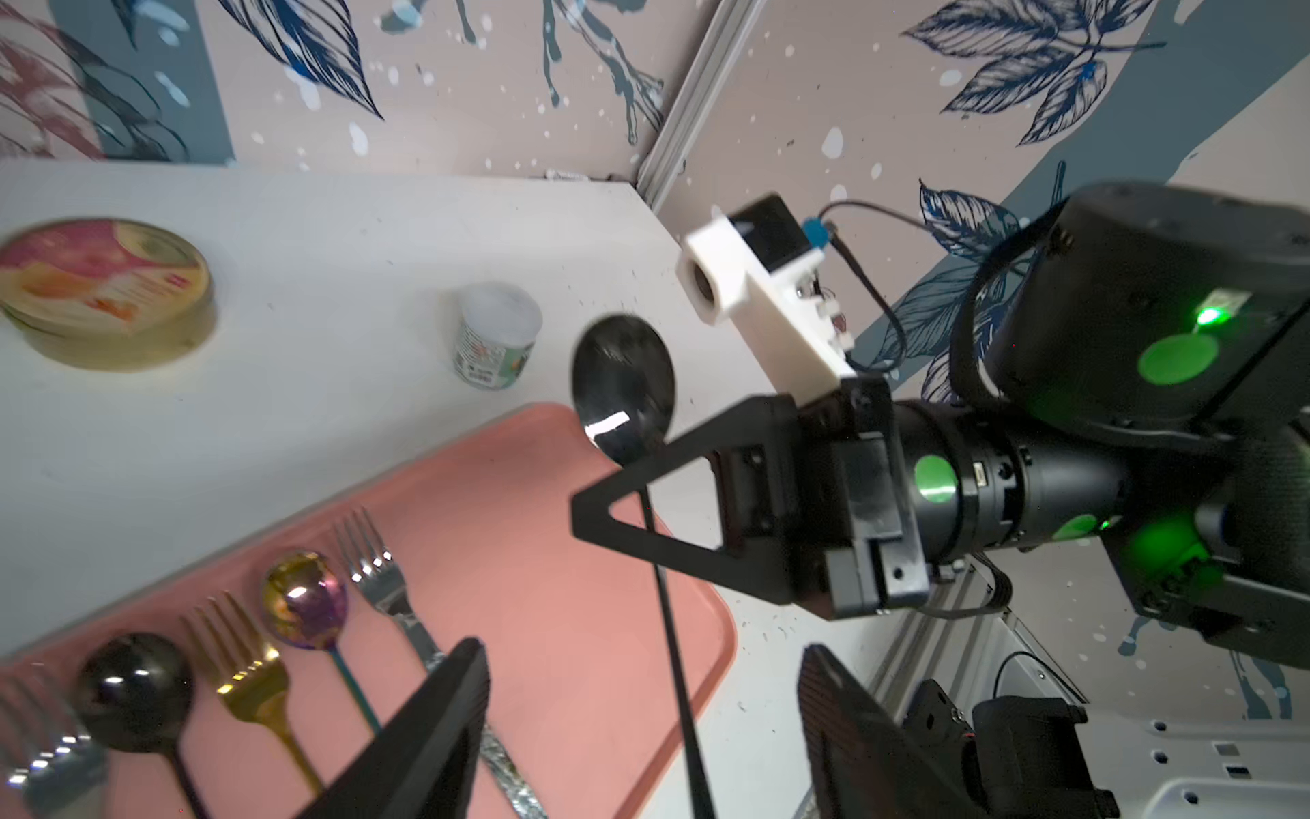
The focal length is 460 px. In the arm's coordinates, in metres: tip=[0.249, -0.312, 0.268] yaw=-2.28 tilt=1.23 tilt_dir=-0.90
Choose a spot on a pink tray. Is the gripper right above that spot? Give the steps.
Pink tray: at (552, 598)
Going straight down, the gripper lands at: (449, 768)
Offset right in the image ≈ 0.049 m
Offset up in the image ≈ 0.099 m
Image right, in the arm's axes = (cos(yaw), sin(yaw)) = (cos(-2.28), sin(-2.28)) = (-0.651, -0.759)
Image up, in the arm's axes = (-sin(yaw), cos(yaw)) = (0.759, -0.651)
Move = offset right × image right + offset up × image up = 0.049 × (-0.651, -0.759) + 0.099 × (0.759, -0.651) = (0.043, -0.102) m
New position = tip + move = (0.249, -0.312) + (0.043, -0.102) = (0.292, -0.414) m
Distance to move = √(0.043² + (-0.102)²) = 0.111 m
Lined up (within 0.02 m)? 0.111 ≥ 0.02, so no
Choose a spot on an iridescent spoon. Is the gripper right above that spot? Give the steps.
Iridescent spoon: at (302, 595)
Going straight down, the gripper lands at: (449, 768)
Offset right in the image ≈ -0.104 m
Offset up in the image ≈ 0.073 m
Image right, in the arm's axes = (cos(yaw), sin(yaw)) = (cos(-2.28), sin(-2.28)) = (-0.651, -0.759)
Image up, in the arm's axes = (-sin(yaw), cos(yaw)) = (0.759, -0.651)
Move = offset right × image right + offset up × image up = -0.104 × (-0.651, -0.759) + 0.073 × (0.759, -0.651) = (0.123, 0.031) m
New position = tip + move = (0.249, -0.312) + (0.123, 0.031) = (0.372, -0.281) m
Distance to move = √(0.123² + 0.031²) = 0.127 m
Lined up (within 0.02 m)? 0.127 ≥ 0.02, so no
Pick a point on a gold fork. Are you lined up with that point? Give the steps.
Gold fork: at (252, 684)
Going straight down, the gripper lands at: (449, 768)
Offset right in the image ≈ -0.112 m
Offset up in the image ≈ 0.032 m
Image right, in the arm's axes = (cos(yaw), sin(yaw)) = (cos(-2.28), sin(-2.28)) = (-0.651, -0.759)
Image up, in the arm's axes = (-sin(yaw), cos(yaw)) = (0.759, -0.651)
Move = offset right × image right + offset up × image up = -0.112 × (-0.651, -0.759) + 0.032 × (0.759, -0.651) = (0.097, 0.064) m
New position = tip + move = (0.249, -0.312) + (0.097, 0.064) = (0.346, -0.248) m
Distance to move = √(0.097² + 0.064²) = 0.116 m
Lined up (within 0.02 m)? 0.116 ≥ 0.02, so no
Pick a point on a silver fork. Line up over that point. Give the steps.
Silver fork: at (375, 570)
Going straight down, the gripper lands at: (449, 768)
Offset right in the image ≈ -0.073 m
Offset up in the image ≈ 0.098 m
Image right, in the arm's axes = (cos(yaw), sin(yaw)) = (cos(-2.28), sin(-2.28)) = (-0.651, -0.759)
Image up, in the arm's axes = (-sin(yaw), cos(yaw)) = (0.759, -0.651)
Move = offset right × image right + offset up × image up = -0.073 × (-0.651, -0.759) + 0.098 × (0.759, -0.651) = (0.122, -0.008) m
New position = tip + move = (0.249, -0.312) + (0.122, -0.008) = (0.371, -0.320) m
Distance to move = √(0.122² + (-0.008)²) = 0.122 m
Lined up to begin with (within 0.02 m)? 0.122 ≥ 0.02, so no
